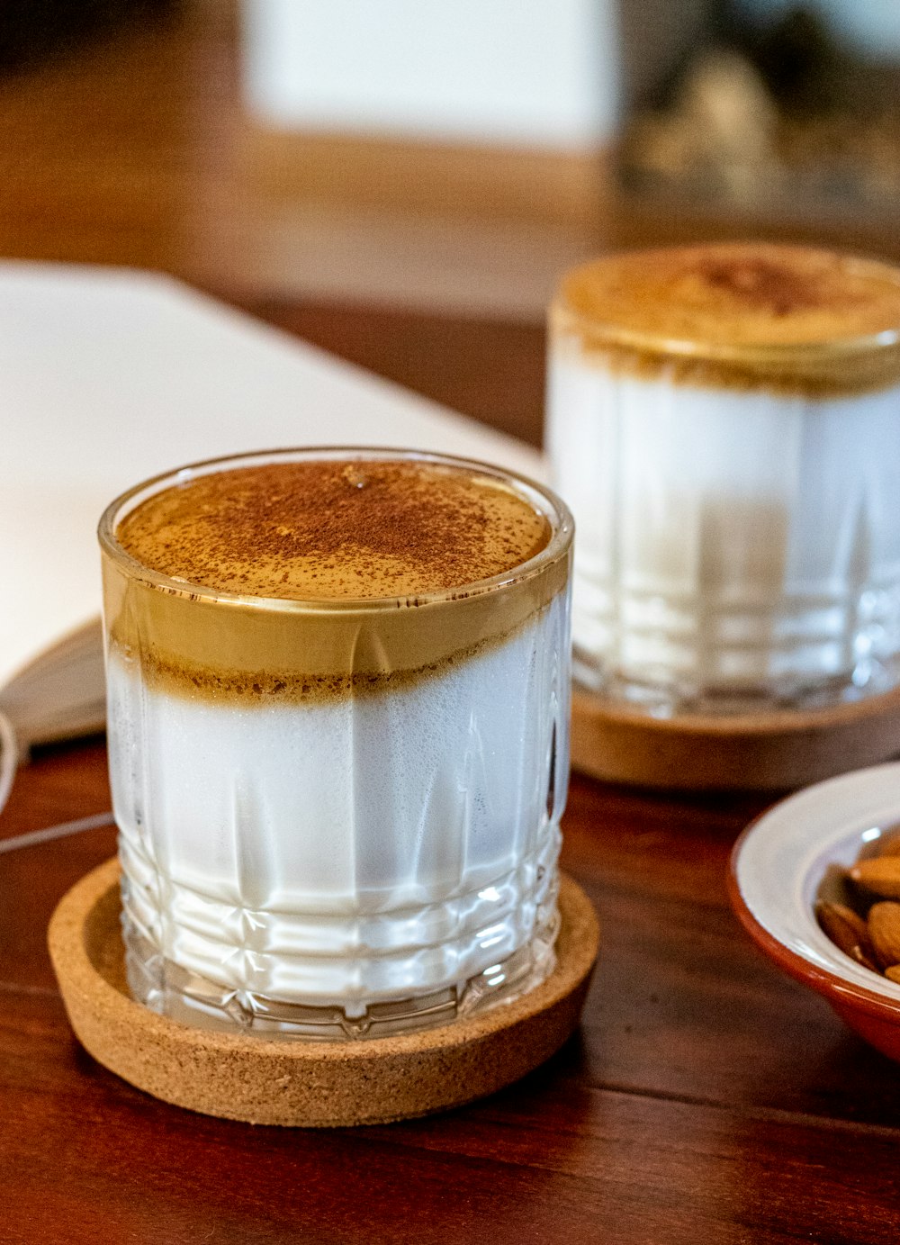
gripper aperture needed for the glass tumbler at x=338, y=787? Approximately 7.8 centimetres.
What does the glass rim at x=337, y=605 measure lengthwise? Approximately 8.3 centimetres.
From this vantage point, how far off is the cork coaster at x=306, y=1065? Approximately 43.2 centimetres.
